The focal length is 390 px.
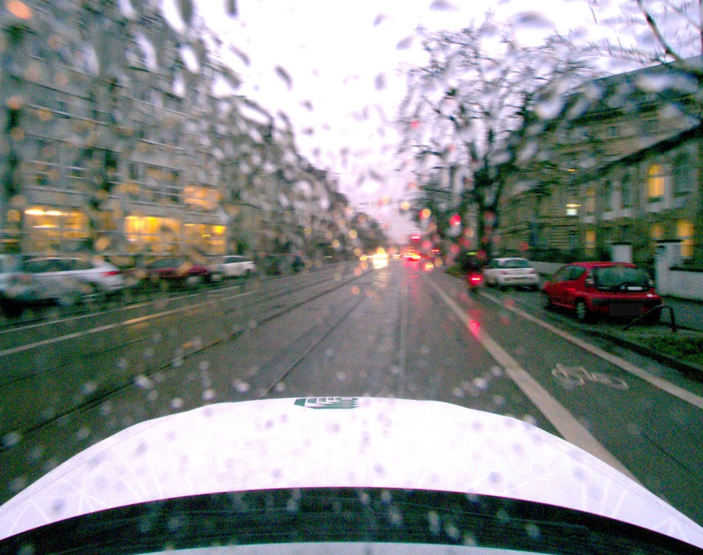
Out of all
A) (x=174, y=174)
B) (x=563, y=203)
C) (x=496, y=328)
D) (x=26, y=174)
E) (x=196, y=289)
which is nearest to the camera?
(x=496, y=328)

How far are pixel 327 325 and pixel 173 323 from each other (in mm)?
3297

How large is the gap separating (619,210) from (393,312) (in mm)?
26664

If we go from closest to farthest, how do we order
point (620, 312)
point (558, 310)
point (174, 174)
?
point (620, 312) → point (558, 310) → point (174, 174)

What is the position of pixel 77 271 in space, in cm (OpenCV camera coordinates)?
(-834, -17, 1129)

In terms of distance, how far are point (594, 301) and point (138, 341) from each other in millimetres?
9826

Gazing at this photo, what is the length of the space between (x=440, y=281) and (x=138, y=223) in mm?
21215

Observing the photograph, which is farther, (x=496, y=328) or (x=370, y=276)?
(x=370, y=276)

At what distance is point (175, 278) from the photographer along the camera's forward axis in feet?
58.1

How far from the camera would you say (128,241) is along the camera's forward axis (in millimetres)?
26499

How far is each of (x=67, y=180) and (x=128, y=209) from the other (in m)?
4.58

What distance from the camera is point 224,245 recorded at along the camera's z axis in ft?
125

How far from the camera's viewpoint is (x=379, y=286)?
18.5 meters

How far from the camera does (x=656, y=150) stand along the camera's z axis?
24701mm

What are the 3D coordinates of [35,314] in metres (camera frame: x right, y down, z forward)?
(-7.68, 0.90, 9.03)

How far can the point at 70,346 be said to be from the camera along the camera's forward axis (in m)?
5.95

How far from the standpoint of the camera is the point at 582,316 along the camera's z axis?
1013 cm

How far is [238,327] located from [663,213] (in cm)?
2695

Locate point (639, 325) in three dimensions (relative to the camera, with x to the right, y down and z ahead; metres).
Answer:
(6.30, 1.01, 9.35)

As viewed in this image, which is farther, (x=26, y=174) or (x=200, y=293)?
(x=26, y=174)

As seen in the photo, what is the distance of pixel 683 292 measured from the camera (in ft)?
45.0

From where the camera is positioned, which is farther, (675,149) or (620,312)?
(675,149)

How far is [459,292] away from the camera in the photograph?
54.4ft
